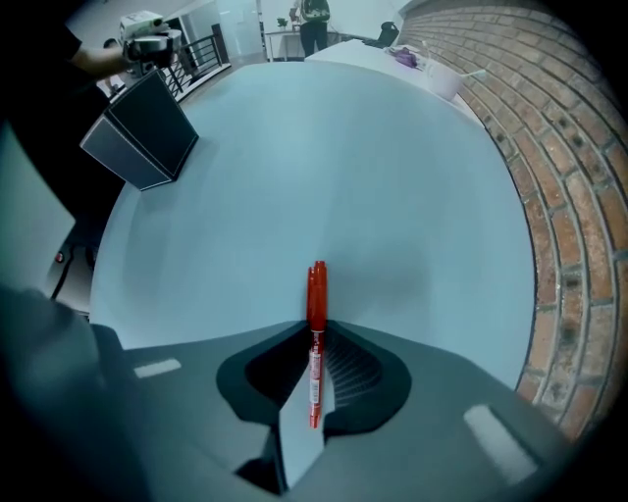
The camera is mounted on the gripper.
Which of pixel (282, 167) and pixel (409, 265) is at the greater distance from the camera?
pixel (282, 167)
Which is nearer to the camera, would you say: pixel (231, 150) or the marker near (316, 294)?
the marker near (316, 294)
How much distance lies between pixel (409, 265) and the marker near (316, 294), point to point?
82 millimetres
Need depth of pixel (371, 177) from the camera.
133 millimetres
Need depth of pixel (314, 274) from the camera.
116 millimetres
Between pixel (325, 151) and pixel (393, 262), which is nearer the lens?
pixel (393, 262)
